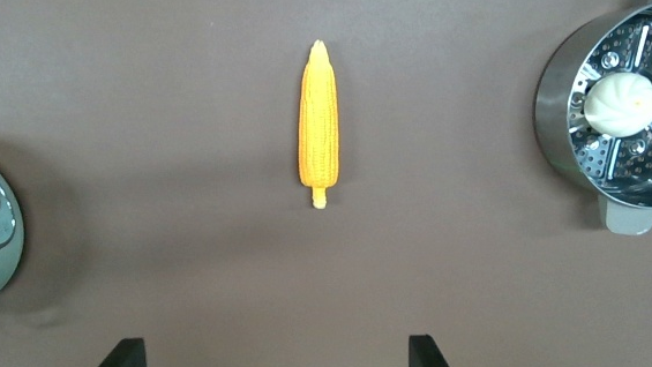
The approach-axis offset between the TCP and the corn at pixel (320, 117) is 0.38 metres.
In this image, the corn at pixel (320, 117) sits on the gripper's right.
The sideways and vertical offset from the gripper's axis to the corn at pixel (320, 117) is 0.03 metres right and 0.09 metres up.
